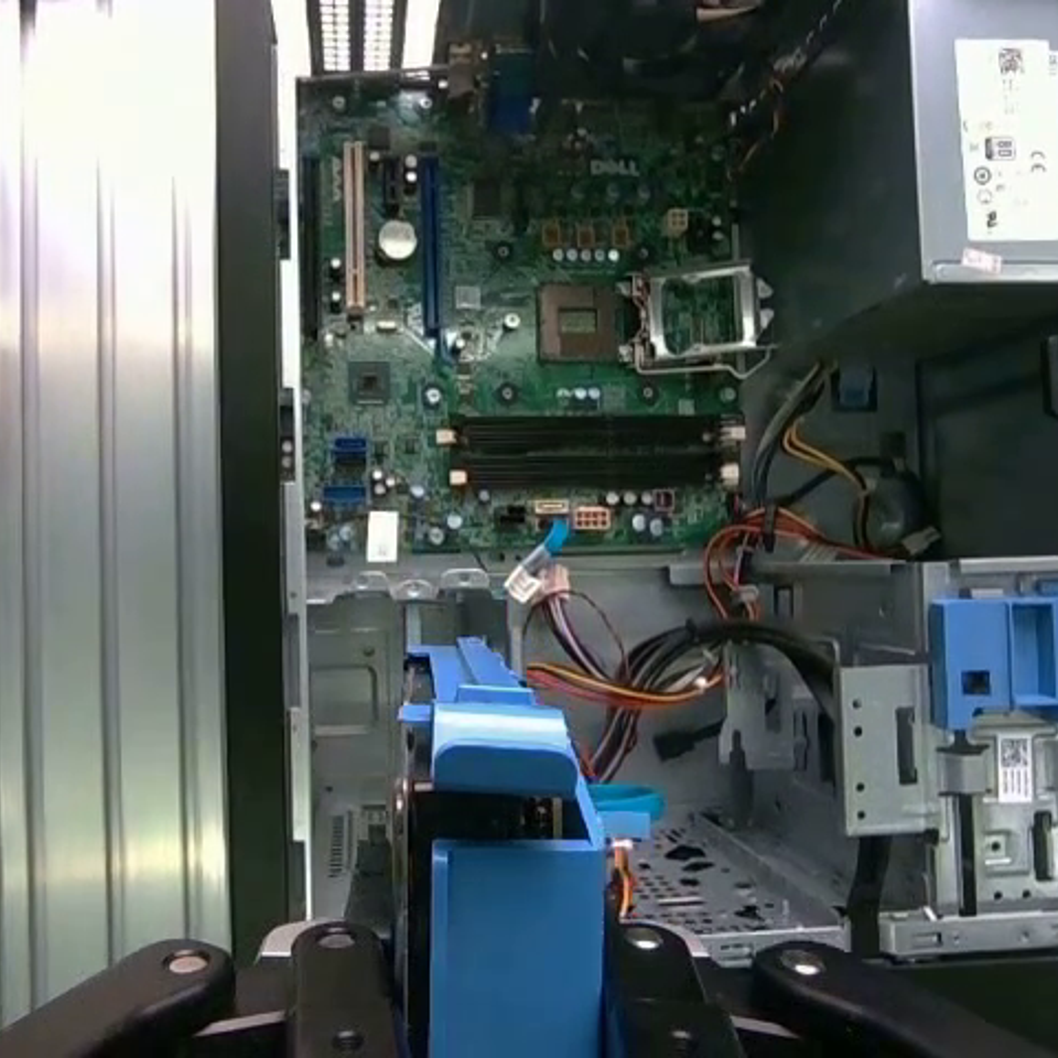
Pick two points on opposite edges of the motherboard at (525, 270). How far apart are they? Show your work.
Physical size ≈ 23.0 cm
Edges: (525, 100), (525, 543)
Size in pixels = 543 - 100 = 443 px
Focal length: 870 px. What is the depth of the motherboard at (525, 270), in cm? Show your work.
Depth = focal length · physical size / size in pixels = 870 · 23.0 / 443 = 45.2 cm
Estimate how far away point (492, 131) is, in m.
0.456
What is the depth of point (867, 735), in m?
0.311
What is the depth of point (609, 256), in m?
0.452
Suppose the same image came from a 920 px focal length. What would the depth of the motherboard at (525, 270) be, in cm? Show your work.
Depth = focal length · physical size / size in pixels = 920 · 23.0 / 443 = 47.8 cm
